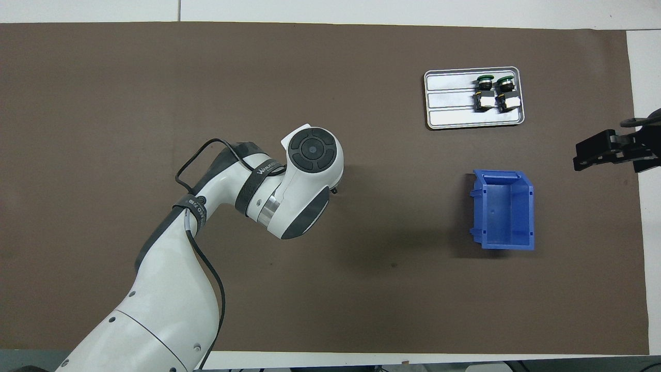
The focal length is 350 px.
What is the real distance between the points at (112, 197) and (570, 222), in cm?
109.5
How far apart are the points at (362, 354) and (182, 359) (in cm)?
55.1
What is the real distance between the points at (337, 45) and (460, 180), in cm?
44.9
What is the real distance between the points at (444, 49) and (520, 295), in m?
0.623
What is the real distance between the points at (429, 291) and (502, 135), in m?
0.419
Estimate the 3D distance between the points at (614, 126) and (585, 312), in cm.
45.5
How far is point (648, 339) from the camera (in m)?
0.818
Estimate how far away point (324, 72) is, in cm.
88.1
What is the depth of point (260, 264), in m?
0.840
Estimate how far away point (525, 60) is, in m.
0.881
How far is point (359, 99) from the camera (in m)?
0.875
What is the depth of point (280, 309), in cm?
82.7
